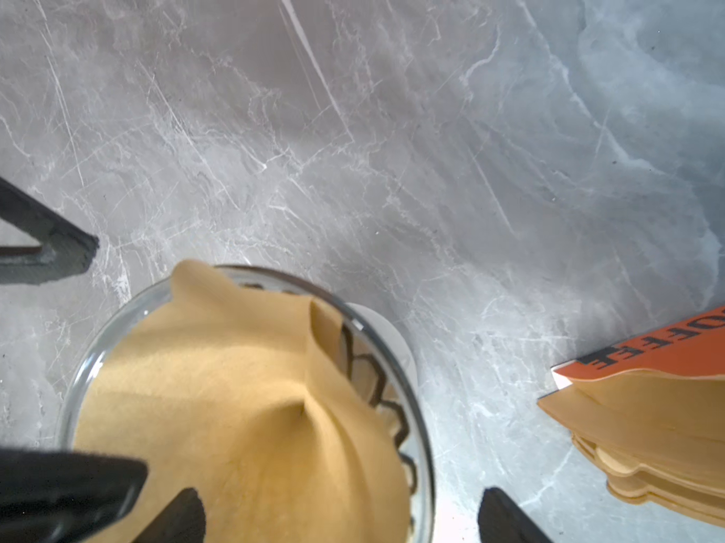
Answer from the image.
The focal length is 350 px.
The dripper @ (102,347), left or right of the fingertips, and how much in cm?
Approximately 6.9 centimetres to the left.

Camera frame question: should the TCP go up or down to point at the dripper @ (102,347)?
Up, in the camera frame.

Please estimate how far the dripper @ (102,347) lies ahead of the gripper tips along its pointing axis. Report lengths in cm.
Around 2.5 centimetres forward.

